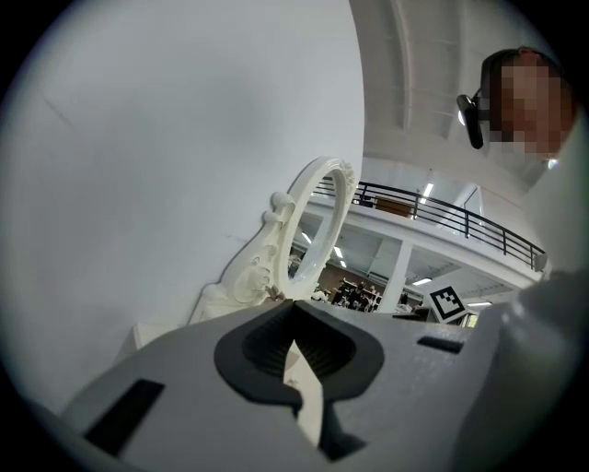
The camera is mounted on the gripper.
Along the camera's viewing axis, the point at [233, 143] is 23 cm out.
The point at [346, 275] lies at roughly 636 cm from the camera.
The camera is separated from the point at [311, 307] by 9 cm.
The image puts the point at [266, 135] at a depth of 28 cm.
